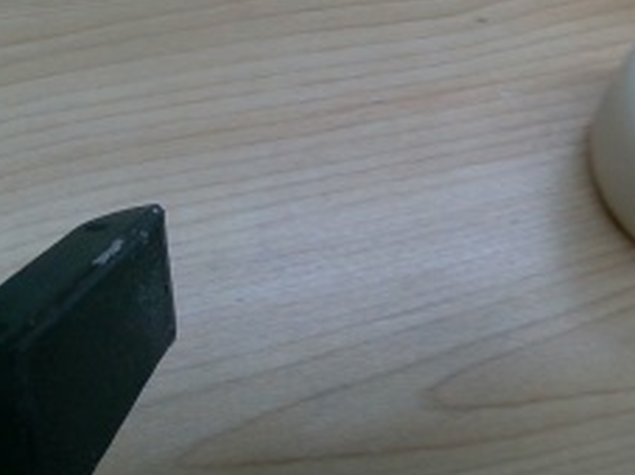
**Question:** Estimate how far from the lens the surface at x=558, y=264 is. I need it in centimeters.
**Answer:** approx. 14.0cm

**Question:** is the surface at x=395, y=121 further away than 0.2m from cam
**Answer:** no

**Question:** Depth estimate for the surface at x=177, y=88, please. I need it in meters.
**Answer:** approx. 0.167m

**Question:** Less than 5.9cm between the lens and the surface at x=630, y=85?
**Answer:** no

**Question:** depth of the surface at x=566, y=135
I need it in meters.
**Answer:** approx. 0.158m

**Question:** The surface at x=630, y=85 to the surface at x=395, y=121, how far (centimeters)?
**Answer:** approx. 5.9cm

